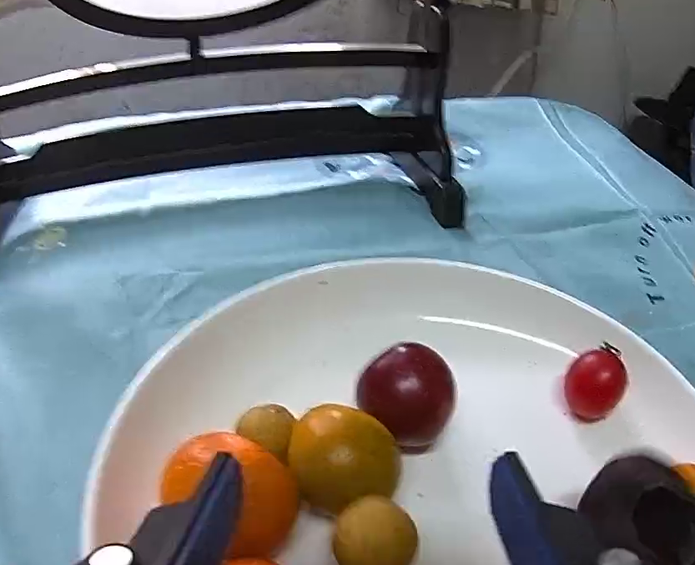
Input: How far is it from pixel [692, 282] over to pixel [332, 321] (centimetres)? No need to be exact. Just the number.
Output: 26
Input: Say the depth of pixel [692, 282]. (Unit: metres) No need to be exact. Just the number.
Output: 0.30
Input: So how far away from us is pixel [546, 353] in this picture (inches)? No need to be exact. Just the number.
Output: 9
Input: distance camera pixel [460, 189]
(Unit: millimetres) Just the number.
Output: 360
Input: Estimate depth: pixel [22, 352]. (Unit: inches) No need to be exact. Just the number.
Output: 9
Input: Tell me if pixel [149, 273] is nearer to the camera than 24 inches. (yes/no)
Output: yes
